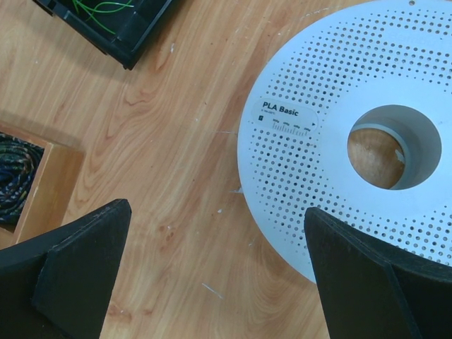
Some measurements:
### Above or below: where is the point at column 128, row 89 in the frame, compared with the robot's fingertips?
above

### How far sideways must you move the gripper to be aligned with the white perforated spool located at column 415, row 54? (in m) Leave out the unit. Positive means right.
0.126

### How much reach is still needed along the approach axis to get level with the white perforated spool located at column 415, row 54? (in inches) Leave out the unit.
4.1

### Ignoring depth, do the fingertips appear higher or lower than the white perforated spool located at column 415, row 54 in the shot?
lower

